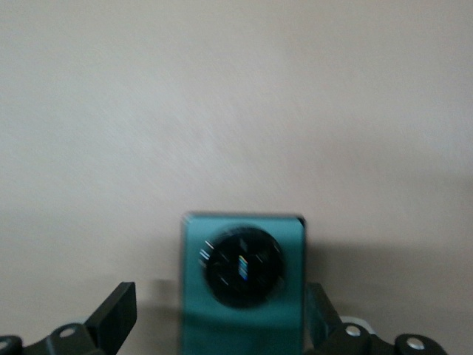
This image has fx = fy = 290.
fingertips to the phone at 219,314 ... 0.016 metres.
